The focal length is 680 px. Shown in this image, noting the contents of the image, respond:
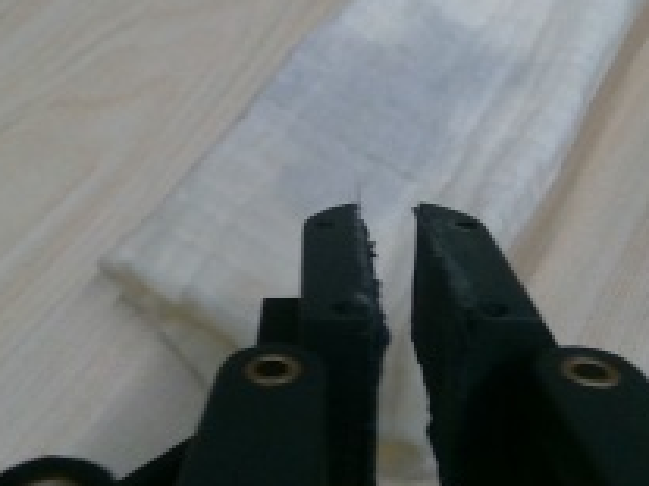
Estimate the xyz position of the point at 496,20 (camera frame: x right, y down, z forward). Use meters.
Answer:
(0.049, -0.064, 0.192)

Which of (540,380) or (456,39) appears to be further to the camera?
(456,39)

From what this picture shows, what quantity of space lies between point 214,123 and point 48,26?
0.062m

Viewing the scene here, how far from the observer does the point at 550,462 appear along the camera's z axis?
0.229 ft

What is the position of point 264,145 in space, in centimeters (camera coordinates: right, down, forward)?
(-1.5, -2.5, 17.5)

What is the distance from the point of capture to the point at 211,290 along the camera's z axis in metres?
0.157

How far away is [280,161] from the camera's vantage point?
0.173 meters

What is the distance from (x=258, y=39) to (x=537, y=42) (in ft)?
0.262

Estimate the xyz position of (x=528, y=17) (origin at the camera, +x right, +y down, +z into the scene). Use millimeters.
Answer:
(59, -65, 193)

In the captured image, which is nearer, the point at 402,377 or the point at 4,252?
the point at 402,377

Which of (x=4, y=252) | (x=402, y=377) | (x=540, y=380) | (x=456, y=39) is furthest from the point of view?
(x=456, y=39)

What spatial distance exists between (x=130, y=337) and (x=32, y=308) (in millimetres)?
25

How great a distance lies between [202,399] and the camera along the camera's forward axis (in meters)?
0.153

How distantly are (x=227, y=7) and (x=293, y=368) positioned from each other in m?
0.157

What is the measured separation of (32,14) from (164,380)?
12.0cm

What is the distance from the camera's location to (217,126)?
18.5cm

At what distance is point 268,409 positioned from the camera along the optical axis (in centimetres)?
6.7

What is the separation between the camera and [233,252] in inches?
6.41

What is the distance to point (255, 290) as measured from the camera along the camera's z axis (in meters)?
0.157

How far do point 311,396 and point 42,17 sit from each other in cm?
17.5

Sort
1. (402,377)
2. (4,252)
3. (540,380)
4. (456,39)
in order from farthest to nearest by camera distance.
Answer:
(456,39) → (4,252) → (402,377) → (540,380)

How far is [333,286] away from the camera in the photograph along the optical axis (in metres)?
0.087
